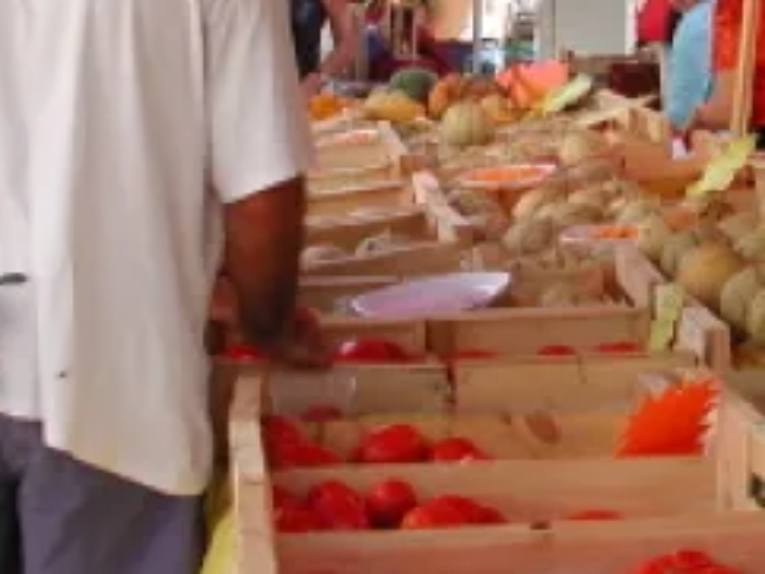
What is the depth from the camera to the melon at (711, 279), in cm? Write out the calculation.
Edges: (726, 244), (693, 299)
Real span across the view ≈ 12.9 cm
Span in the image = √((726 - 693)² + (299 - 244)²) = 64 px
Focal length ≈ 2280 px
Depth = focal length × real span / span in the image = 2280 × 12.9 / 64 = 459.6 cm
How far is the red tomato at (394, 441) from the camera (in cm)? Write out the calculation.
Edges: (357, 444), (433, 442)
Real span across the view ≈ 11.7 cm
Span in the image = √((433 - 357)² + (444 - 442)²) = 76 px
Depth = focal length × real span / span in the image = 2280 × 11.7 / 76 = 351.0 cm
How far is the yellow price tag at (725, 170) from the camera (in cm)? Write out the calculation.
Edges: (687, 198), (754, 136)
Real span across the view ≈ 22.8 cm
Span in the image = √((754 - 687)² + (198 - 136)²) = 91 px
Depth = focal length × real span / span in the image = 2280 × 22.8 / 91 = 571.3 cm
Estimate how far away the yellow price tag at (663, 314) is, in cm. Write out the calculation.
Edges: (671, 283), (658, 353)
Real span across the view ≈ 13.1 cm
Span in the image = √((671 - 658)² + (353 - 283)²) = 71 px
Depth = focal length × real span / span in the image = 2280 × 13.1 / 71 = 420.7 cm
